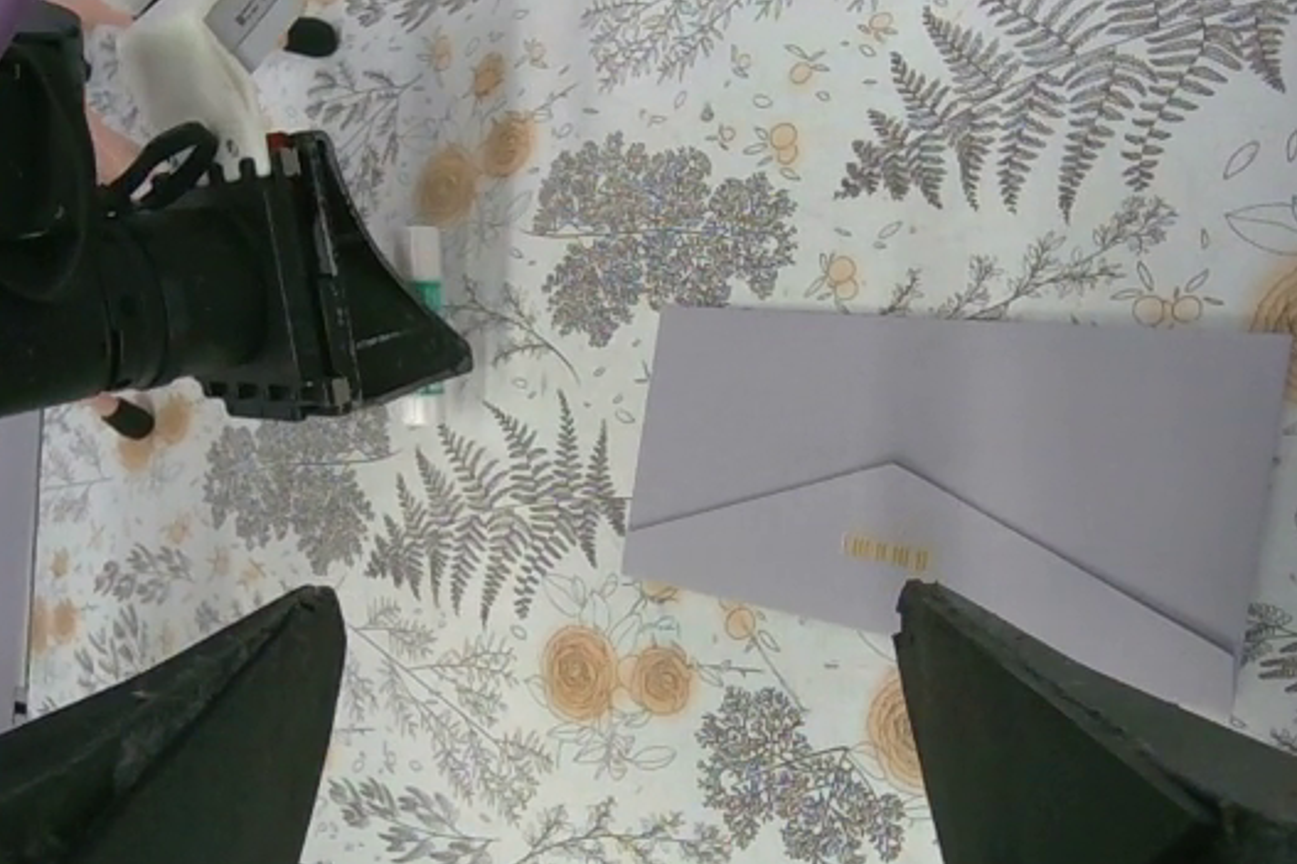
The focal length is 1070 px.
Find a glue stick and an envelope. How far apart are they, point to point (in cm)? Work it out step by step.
Glue stick: pixel (419, 235), depth ~ 51.5 cm
Envelope: pixel (1022, 461), depth ~ 34.2 cm
Difference in the image plane ~ 25.3 cm
Depth difference = 51.5 - 34.2 = 17.3 cm
Straight-line distance = sqrt(difference in the image plane**2 + depth difference**2) = sqrt(25.3**2 + 17.3**2) = 30.6 cm
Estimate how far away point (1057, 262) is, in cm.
34.3
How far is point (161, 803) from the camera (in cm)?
9.3
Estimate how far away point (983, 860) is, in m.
0.115
